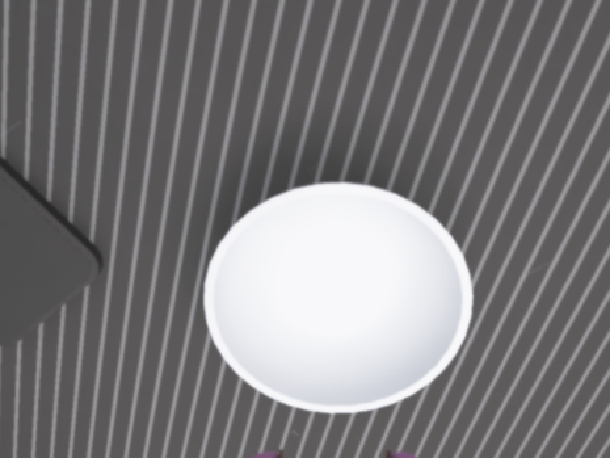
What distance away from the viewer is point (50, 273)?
0.22 meters

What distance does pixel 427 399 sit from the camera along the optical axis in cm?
24.7

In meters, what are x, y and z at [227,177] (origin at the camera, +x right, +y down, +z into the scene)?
(-0.029, -0.019, 0.208)

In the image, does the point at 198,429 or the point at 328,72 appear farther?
the point at 198,429

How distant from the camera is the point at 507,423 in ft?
0.82

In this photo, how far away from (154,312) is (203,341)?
2.5 centimetres

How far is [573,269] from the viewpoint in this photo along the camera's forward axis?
0.22m

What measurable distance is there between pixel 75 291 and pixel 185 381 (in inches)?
2.51

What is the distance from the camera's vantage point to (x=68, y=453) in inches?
10.64

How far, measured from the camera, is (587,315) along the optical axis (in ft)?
0.74

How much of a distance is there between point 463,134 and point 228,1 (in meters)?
0.09

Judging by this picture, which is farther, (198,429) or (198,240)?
(198,429)

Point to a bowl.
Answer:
(337, 297)

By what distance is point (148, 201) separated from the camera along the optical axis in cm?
21.3

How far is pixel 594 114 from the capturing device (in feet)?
0.63

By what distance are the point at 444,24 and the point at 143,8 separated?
3.94 inches

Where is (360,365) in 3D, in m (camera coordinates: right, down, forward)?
(0.022, 0.056, 0.224)
